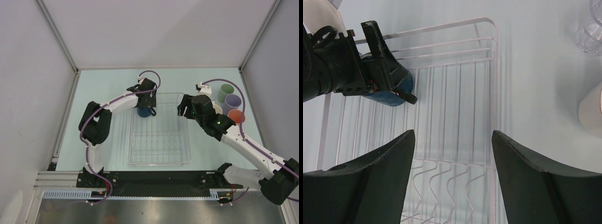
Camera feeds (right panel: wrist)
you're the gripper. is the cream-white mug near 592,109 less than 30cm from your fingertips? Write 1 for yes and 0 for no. 1
